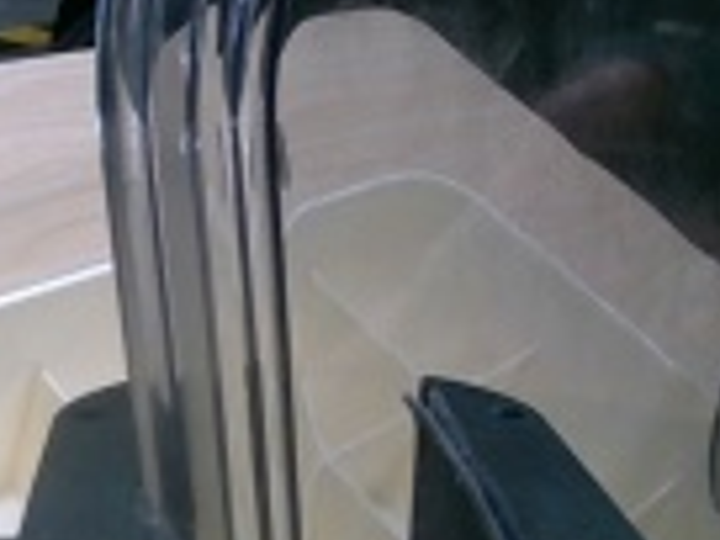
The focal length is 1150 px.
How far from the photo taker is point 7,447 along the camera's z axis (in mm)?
310

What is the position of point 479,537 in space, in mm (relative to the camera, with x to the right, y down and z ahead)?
(9, 20, 86)

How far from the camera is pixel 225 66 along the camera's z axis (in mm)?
81

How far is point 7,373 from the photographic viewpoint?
29.2cm

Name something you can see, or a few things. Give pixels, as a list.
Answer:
- clear lid (616, 108)

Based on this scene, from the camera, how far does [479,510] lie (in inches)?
3.43

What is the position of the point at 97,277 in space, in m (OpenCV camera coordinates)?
(-0.069, 0.002, 0.298)

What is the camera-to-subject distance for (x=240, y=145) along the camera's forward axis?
82mm

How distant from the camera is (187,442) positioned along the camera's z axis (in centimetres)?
8.4

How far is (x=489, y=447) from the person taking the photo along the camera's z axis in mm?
96

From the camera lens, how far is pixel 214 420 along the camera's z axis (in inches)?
3.30
